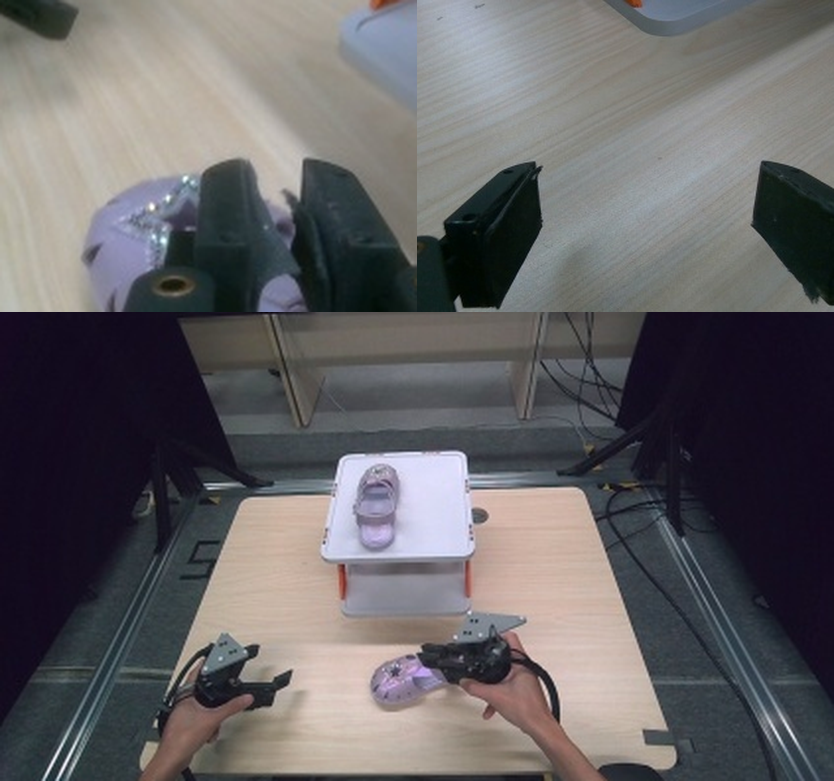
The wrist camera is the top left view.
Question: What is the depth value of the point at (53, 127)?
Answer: Depth: 28.1 cm.

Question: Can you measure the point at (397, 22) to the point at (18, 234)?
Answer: roughly 22.6 cm

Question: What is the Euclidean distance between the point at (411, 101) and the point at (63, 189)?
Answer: It's about 17.1 cm.

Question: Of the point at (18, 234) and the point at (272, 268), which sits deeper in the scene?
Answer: The point at (18, 234).

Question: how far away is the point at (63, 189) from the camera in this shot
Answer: About 24.7 cm.

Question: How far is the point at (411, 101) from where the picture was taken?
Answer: Somewhere near 24.7 cm.

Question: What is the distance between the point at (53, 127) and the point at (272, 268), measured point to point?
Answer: The distance is about 21.5 cm.

